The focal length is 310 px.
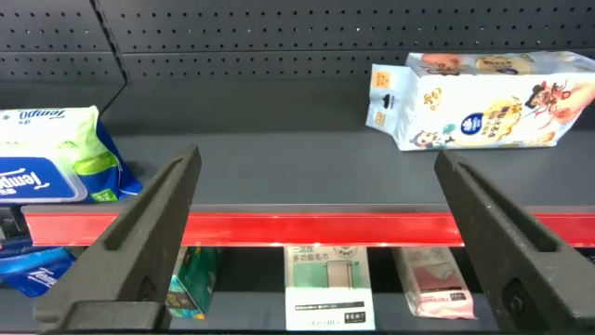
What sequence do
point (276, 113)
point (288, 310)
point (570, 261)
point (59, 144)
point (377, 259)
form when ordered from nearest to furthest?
1. point (570, 261)
2. point (59, 144)
3. point (276, 113)
4. point (288, 310)
5. point (377, 259)

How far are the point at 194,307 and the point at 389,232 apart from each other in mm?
457

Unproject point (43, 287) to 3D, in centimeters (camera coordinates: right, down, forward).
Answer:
(-57.3, 25.7, 68.9)

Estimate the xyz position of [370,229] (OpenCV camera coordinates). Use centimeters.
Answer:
(7.9, 6.1, 32.9)

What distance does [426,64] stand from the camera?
353mm

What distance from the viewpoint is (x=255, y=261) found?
2.397 feet

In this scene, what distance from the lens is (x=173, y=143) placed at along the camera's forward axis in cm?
42.8

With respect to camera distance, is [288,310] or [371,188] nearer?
[371,188]

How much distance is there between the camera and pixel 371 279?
0.702 meters

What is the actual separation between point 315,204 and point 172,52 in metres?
0.389

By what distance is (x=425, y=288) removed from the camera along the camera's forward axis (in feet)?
2.096

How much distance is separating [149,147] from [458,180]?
410mm

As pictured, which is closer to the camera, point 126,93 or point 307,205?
point 307,205

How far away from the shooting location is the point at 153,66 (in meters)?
0.543

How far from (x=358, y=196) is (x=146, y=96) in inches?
16.23

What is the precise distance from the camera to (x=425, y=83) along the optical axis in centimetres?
33.0

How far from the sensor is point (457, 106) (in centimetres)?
34.4

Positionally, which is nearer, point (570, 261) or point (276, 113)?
point (570, 261)

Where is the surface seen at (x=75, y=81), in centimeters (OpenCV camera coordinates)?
(-41.1, -17.0, 56.4)

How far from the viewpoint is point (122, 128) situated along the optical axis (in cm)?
46.3

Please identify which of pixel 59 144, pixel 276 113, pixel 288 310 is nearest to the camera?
pixel 59 144

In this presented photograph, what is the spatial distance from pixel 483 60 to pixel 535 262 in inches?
14.27
